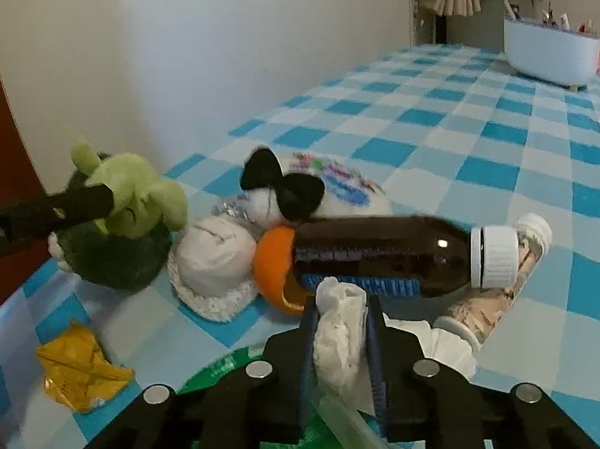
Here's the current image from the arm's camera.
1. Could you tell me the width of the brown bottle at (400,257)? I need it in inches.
1.5
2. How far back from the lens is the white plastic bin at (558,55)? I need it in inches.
18.5
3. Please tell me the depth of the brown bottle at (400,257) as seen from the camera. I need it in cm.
15.2
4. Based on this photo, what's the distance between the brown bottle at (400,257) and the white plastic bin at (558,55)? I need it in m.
0.591
